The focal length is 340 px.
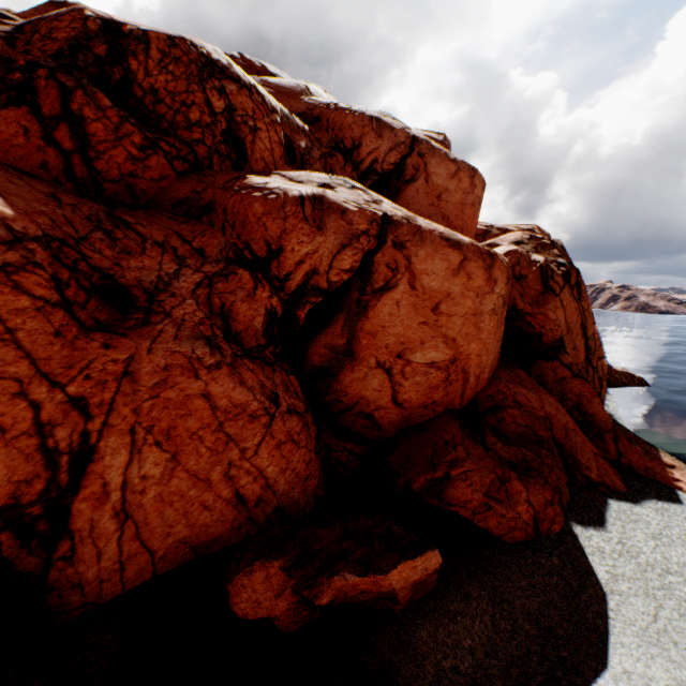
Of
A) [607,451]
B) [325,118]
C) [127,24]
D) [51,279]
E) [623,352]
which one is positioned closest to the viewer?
[51,279]

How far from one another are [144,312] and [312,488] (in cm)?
870

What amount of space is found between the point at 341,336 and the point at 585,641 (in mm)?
13306

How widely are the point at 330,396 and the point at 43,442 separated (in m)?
10.8

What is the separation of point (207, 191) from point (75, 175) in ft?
16.5

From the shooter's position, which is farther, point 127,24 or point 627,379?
point 627,379

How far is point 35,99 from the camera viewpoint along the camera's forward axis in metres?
12.9

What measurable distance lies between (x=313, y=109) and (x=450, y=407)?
23659mm

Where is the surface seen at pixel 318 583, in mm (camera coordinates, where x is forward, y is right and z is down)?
(8859, -623, 6215)

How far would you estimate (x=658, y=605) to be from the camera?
11492 mm

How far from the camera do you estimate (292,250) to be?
13.8 metres

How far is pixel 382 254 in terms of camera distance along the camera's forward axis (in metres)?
16.5

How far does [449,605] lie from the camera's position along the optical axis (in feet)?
34.0

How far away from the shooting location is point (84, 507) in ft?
30.7

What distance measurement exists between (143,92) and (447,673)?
23528 millimetres

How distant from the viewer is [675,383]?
129ft

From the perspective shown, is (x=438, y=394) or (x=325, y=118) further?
(x=325, y=118)

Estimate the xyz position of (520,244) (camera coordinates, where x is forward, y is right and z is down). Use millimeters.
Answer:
(27484, 14215, -7859)

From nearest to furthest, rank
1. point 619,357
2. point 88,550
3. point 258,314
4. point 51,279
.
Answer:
point 51,279 → point 88,550 → point 258,314 → point 619,357

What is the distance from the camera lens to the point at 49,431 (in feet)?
28.8

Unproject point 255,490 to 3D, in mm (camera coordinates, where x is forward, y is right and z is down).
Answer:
(11945, -3042, 5133)

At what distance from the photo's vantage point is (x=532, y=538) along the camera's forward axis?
13.1 m
